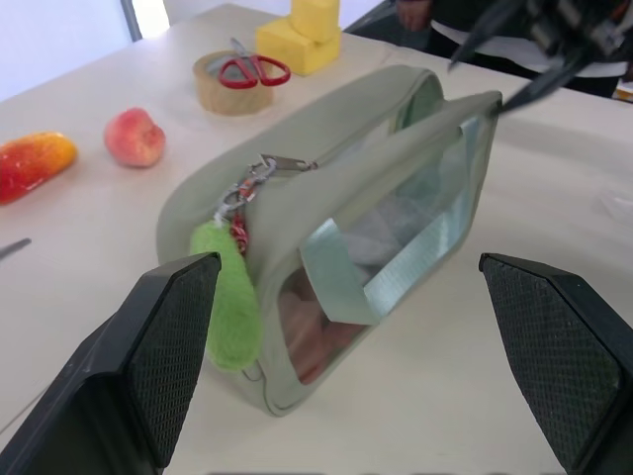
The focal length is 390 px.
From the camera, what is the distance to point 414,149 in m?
0.210

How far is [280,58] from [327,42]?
77 millimetres

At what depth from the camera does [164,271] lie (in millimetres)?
82

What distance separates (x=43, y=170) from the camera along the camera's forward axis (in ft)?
1.304

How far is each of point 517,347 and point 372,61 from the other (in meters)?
0.654

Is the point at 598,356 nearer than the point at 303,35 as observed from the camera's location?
Yes

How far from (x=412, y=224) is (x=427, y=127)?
0.087 meters

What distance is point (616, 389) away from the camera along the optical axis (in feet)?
0.197

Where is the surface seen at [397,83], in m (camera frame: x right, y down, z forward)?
(0.054, -0.105, 0.264)

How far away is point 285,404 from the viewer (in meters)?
0.248

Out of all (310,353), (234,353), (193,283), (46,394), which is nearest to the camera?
(46,394)

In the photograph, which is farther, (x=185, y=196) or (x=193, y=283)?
(x=185, y=196)

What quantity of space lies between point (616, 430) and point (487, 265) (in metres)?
0.046

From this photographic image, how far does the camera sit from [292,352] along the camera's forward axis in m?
0.224

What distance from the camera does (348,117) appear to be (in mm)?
235

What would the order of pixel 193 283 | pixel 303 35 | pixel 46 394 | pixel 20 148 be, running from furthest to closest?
1. pixel 303 35
2. pixel 20 148
3. pixel 193 283
4. pixel 46 394

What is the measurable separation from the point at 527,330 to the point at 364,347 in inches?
8.52

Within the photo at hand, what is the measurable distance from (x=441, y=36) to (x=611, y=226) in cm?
50.6

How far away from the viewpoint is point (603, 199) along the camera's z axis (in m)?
0.417

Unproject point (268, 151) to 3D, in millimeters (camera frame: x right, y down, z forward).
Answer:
(-26, -46, 207)

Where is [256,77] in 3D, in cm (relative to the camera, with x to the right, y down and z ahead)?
(-7.5, -20.1, 48.9)

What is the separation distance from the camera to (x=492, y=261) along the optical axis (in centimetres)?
9.7

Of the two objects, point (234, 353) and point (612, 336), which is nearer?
point (612, 336)
